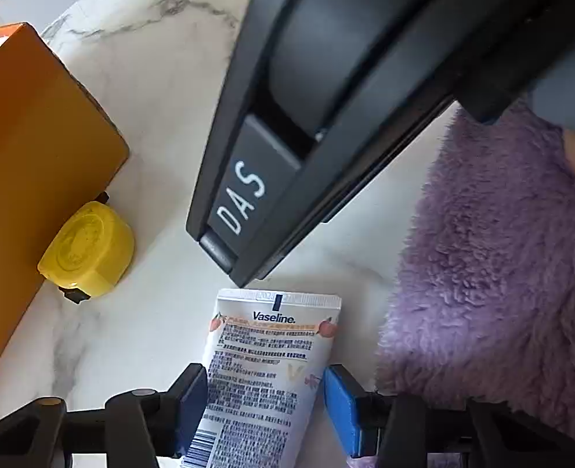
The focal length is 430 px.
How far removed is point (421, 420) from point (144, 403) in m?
0.064

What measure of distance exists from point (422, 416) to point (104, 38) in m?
0.412

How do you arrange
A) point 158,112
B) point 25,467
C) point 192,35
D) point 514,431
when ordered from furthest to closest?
point 192,35 > point 158,112 > point 514,431 > point 25,467

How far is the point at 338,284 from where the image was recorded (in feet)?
0.584

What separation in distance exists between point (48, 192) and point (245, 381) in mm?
162

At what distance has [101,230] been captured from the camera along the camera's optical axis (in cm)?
20.6

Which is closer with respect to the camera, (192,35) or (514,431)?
(514,431)

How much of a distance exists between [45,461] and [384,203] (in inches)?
6.52

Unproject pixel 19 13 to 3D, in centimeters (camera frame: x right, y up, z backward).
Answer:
(-99.9, 87.4, -126.0)

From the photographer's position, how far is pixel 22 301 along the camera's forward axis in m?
0.222

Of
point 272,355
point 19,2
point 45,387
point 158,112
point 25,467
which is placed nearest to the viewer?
point 25,467

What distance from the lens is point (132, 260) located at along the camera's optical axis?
0.705 feet

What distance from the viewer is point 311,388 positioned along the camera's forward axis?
5.67 inches

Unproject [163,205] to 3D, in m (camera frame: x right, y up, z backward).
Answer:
(-0.067, 0.016, -0.227)

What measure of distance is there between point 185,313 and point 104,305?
5.0 centimetres

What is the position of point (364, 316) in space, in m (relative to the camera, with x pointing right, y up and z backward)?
(0.031, -0.032, -0.168)

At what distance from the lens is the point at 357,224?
190 millimetres

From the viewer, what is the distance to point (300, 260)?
0.617ft

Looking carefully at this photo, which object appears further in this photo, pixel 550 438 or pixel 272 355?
pixel 272 355

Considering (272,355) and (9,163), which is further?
(9,163)

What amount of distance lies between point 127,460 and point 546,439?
3.25 inches

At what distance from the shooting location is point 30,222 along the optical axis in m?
0.215

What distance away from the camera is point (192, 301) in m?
0.193
